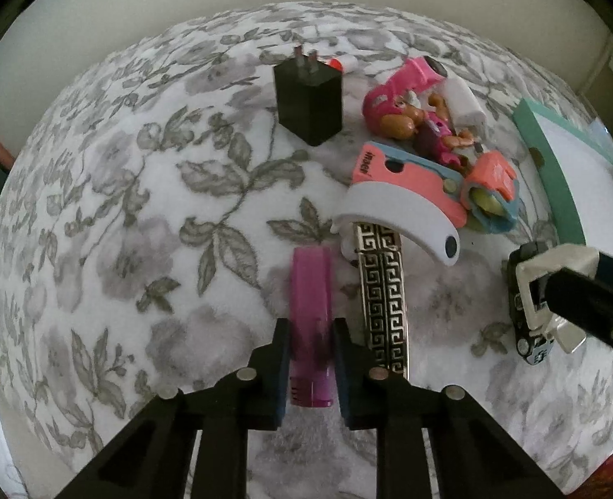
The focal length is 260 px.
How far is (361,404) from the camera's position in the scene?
67 mm

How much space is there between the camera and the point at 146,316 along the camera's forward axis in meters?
0.13

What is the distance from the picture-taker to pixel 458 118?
0.14 m

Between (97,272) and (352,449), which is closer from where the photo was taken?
(352,449)

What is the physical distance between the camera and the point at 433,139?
0.14m

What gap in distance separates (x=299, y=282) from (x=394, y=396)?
0.240 feet

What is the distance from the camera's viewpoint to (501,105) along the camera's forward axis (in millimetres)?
187

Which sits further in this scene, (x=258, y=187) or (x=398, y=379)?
(x=258, y=187)

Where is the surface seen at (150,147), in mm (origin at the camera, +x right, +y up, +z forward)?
(-136, 91, 179)

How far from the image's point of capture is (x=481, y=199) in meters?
0.12

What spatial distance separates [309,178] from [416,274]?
0.287 ft

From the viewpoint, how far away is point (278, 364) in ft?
0.28

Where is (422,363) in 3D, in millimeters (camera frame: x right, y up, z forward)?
(64, -61, 118)

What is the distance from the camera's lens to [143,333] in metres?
0.13

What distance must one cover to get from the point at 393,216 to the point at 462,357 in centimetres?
9.5

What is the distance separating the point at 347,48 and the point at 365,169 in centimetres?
19.6

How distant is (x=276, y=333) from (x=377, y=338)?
0.05 meters

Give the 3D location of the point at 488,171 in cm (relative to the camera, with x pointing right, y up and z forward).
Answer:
(10.6, 4.7, 11.6)

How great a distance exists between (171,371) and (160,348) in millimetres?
15

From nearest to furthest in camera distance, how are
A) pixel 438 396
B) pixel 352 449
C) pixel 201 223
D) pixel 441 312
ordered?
1. pixel 438 396
2. pixel 352 449
3. pixel 441 312
4. pixel 201 223

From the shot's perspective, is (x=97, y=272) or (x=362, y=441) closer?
(x=362, y=441)

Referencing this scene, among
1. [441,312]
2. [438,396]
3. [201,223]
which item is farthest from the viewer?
[201,223]

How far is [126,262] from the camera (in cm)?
14.5
